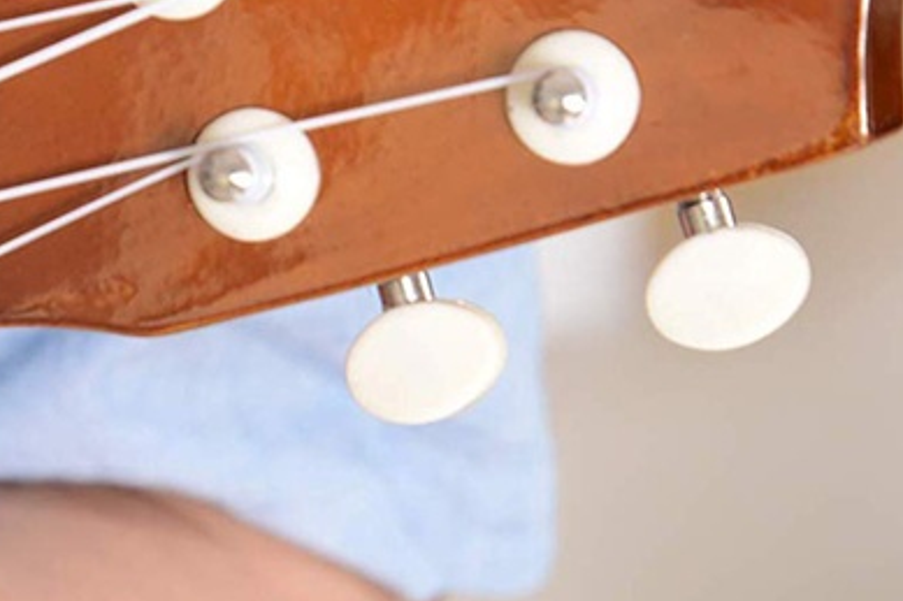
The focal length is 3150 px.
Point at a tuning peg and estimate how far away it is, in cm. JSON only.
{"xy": [725, 279], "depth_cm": 32.3}
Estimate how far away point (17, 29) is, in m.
0.34
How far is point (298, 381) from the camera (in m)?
0.46
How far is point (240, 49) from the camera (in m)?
0.33
